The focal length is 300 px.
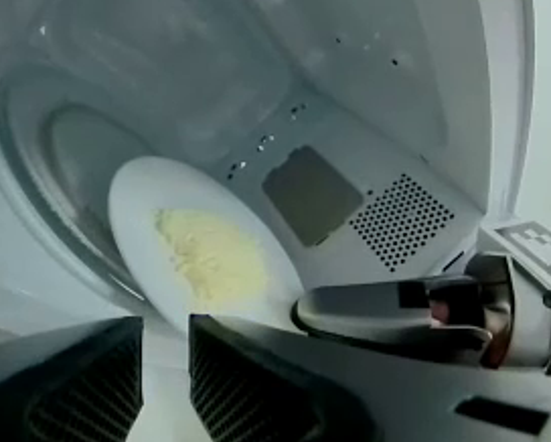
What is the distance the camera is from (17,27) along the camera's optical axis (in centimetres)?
15.5

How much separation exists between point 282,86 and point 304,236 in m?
0.198

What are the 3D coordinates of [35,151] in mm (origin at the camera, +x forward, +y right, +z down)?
(117, -117, -32)

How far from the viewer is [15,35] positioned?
15.5 cm

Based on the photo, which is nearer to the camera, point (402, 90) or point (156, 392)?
point (156, 392)

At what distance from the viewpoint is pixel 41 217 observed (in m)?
0.098

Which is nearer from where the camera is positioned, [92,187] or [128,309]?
[128,309]

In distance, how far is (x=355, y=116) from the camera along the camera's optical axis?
0.324 metres

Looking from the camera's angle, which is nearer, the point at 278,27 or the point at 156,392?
the point at 156,392

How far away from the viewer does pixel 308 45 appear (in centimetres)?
29.2

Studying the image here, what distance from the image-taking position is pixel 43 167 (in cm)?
11.6

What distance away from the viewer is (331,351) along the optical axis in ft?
0.281

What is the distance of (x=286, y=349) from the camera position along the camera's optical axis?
0.280ft

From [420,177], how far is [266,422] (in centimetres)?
24.1

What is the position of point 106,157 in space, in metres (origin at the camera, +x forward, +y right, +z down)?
(0.192, -0.119, -0.044)

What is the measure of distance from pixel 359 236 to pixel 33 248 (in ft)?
0.800

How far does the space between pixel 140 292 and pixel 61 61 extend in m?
0.252
